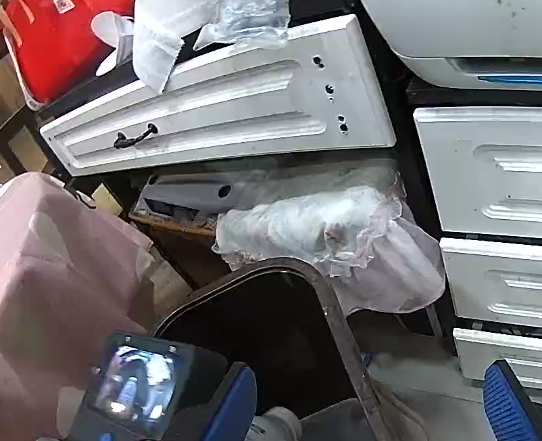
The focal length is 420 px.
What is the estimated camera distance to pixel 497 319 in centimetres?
51.2

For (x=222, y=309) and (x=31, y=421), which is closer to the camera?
(x=31, y=421)

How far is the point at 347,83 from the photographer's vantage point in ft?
1.24

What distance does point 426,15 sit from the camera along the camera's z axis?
0.900 ft

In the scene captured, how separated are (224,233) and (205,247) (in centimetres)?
21.2

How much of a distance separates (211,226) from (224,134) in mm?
270

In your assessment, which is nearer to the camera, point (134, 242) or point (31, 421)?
point (31, 421)

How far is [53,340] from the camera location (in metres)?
0.31

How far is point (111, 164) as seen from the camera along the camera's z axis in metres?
0.75

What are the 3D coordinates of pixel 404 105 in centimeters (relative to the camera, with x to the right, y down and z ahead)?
(12.9, -11.8, 39.3)

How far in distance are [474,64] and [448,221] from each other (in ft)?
0.68

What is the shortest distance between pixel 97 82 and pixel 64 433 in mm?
525

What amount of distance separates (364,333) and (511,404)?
87.1 cm

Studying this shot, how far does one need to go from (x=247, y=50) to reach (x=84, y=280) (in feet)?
0.90

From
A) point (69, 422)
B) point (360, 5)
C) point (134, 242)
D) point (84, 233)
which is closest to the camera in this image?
point (69, 422)

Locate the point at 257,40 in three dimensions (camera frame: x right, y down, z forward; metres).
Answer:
(-0.018, -0.155, 0.337)

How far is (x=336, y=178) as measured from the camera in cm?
55.5

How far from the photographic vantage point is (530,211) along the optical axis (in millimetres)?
382

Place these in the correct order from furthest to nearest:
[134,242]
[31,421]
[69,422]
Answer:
[134,242] > [69,422] > [31,421]

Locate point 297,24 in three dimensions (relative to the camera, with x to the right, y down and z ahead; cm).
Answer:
(1.7, -19.0, 37.4)

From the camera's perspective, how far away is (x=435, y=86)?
1.176 ft

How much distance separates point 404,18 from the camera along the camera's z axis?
0.947 feet

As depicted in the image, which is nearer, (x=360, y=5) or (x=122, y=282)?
(x=360, y=5)
